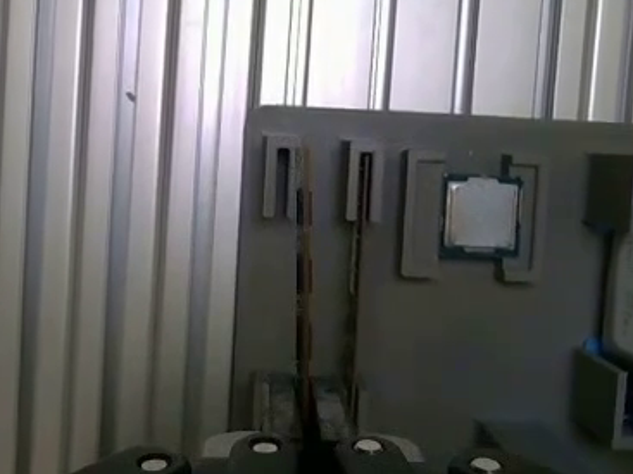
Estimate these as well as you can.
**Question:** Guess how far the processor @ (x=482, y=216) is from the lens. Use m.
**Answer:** 0.312 metres.

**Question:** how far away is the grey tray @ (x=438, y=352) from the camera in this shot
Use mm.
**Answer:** 330 millimetres.

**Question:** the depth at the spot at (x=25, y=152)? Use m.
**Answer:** 0.304 metres.

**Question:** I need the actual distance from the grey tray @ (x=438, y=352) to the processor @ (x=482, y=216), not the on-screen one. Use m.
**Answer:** 0.068 metres.

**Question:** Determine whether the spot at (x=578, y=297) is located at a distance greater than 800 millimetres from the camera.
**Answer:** No.

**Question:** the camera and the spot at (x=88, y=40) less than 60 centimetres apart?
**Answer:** Yes.

